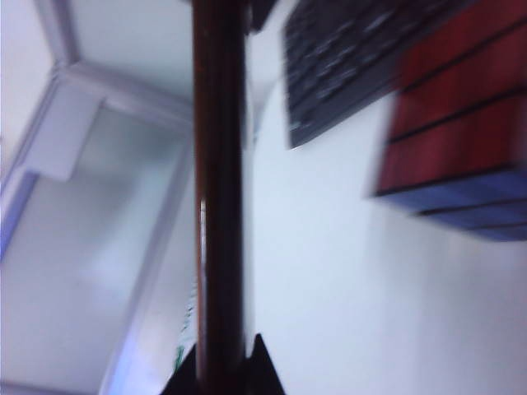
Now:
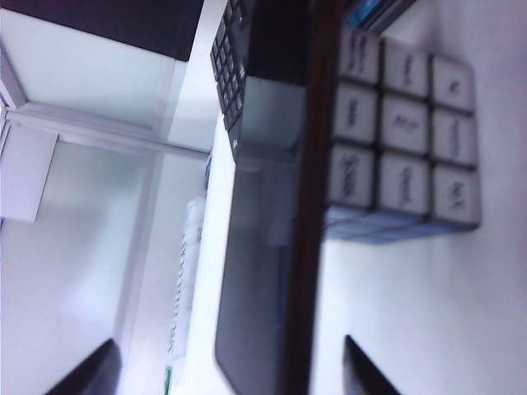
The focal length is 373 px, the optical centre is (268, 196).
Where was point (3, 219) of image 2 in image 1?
[38, 173]
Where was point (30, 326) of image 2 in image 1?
[49, 284]
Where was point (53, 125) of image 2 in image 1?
[99, 88]
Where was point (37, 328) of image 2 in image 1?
[55, 288]
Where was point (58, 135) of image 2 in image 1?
[103, 99]
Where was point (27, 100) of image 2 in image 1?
[78, 60]
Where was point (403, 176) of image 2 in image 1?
out of view
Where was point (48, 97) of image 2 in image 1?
[98, 59]
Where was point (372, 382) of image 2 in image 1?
on the gripper
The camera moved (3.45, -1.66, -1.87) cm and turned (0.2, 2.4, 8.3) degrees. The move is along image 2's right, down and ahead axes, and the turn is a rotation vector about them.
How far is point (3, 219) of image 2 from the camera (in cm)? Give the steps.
Match in image 1: (38, 173)
Lens distortion: small
Corrected for the turn = (38, 173) rotated by (-0.2, -2.4, -8.3) degrees = (15, 209)
Disparity in x = 15 - 3 = 12 px
Pixels from centre = 15 - 268 = -253 px
Depth = (focal length · move right - pixels from centre · move ahead) / disparity = (373 · 3.45 - (-253) · (-1.87)) / 12 = (1286.85 - 473.11) / 12 = 813.74 / 12 = 67.8 cm
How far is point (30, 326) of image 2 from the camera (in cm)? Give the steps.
Match in image 1: (49, 284)
Lens distortion: small
Corrected for the turn = (49, 284) rotated by (-0.2, -2.4, -8.3) degrees = (43, 320)
Disparity in x = 43 - 30 = 13 px
Pixels from centre = 43 - 268 = -225 px
Depth = (focal length · move right - pixels from centre · move ahead) / disparity = (373 · 3.45 - (-225) · (-1.87)) / 13 = (1286.85 - 420.75) / 13 = 866.1 / 13 = 66.6 cm
